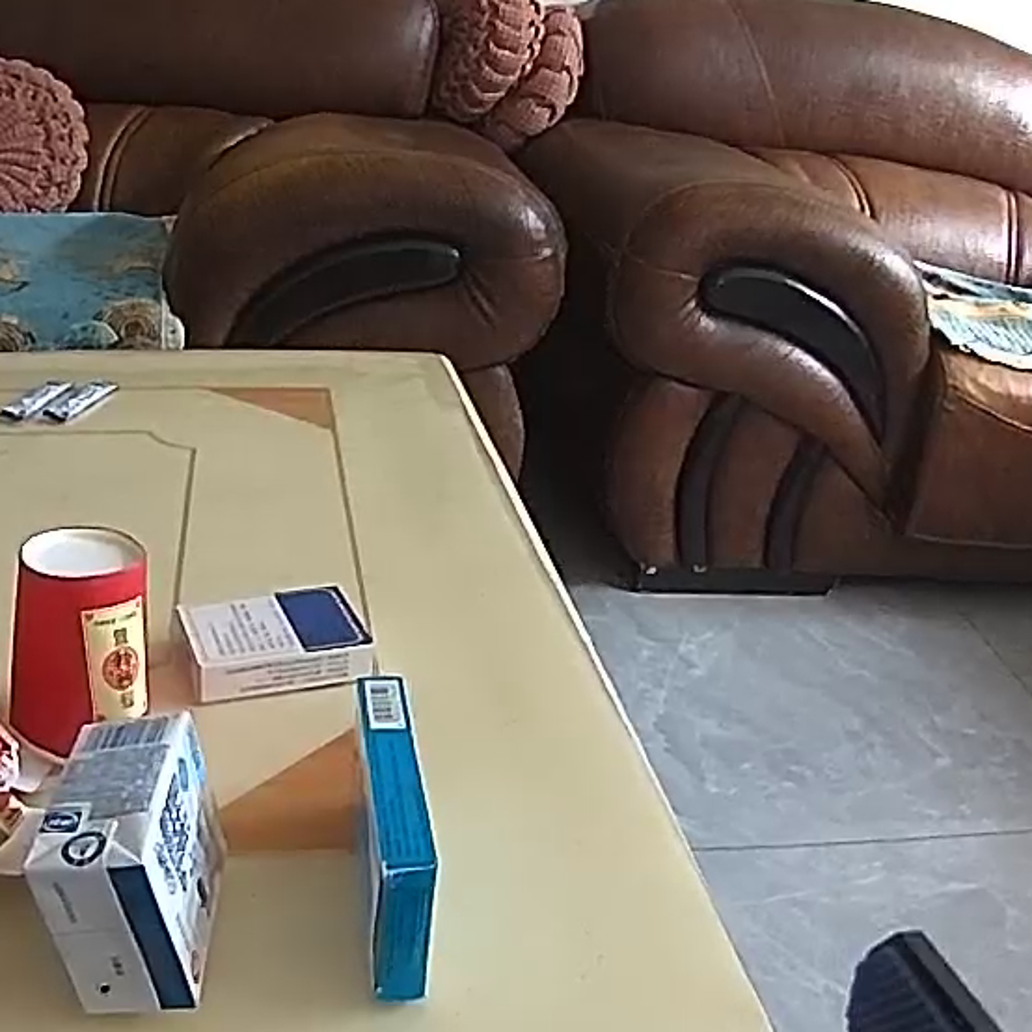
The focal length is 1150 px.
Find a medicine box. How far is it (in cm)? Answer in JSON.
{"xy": [125, 859], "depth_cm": 32.5}
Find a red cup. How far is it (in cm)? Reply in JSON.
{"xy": [75, 649], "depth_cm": 44.4}
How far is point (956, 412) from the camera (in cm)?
144.0
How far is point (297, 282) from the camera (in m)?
1.353
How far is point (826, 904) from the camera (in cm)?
108.3
